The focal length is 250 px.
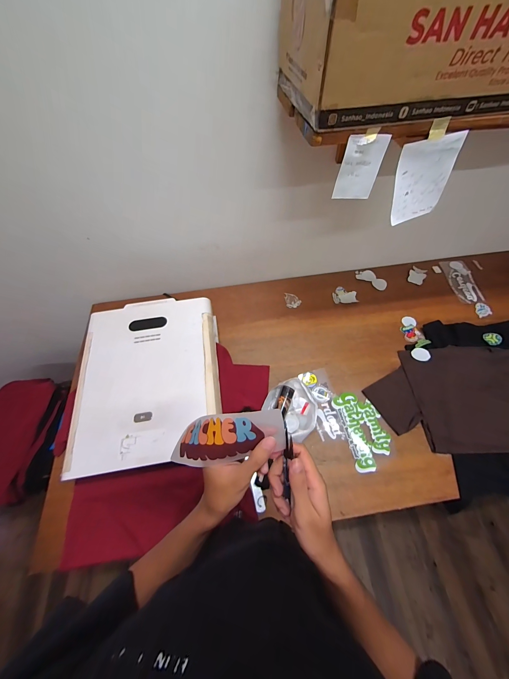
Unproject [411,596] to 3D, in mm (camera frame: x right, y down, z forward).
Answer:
(748, 1223, 1186)

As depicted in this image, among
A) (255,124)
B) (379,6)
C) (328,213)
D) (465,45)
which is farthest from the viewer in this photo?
(328,213)

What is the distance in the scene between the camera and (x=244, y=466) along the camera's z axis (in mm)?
294

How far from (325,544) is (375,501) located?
547mm

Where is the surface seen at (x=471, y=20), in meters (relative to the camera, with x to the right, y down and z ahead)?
(0.291, -0.428, 0.335)

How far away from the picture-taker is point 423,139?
17.79 inches

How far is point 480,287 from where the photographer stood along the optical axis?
3.628ft

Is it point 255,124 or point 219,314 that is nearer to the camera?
point 255,124

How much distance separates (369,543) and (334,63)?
1784mm

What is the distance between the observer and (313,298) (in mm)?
1085

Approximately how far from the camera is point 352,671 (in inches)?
11.94

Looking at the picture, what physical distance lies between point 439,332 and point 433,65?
813 mm

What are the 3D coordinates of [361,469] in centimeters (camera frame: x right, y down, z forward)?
(31.9, 38.7, 74.4)

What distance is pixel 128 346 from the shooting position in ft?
2.548

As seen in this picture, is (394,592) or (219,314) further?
(394,592)

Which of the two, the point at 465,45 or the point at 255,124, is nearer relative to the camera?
the point at 465,45

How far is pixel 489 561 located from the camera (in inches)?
48.62

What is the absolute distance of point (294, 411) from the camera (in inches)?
32.83

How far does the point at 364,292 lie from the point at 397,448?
0.632m

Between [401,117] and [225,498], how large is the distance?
636 mm

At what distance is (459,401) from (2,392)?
5.950 feet

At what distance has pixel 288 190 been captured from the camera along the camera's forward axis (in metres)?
0.930

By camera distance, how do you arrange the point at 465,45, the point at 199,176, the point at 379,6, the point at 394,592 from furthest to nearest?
the point at 394,592
the point at 199,176
the point at 465,45
the point at 379,6
